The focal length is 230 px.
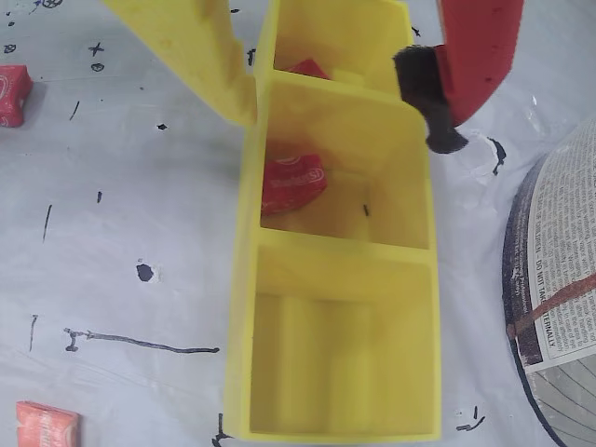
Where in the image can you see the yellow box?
(423,306)

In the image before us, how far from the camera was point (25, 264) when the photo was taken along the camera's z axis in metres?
0.181
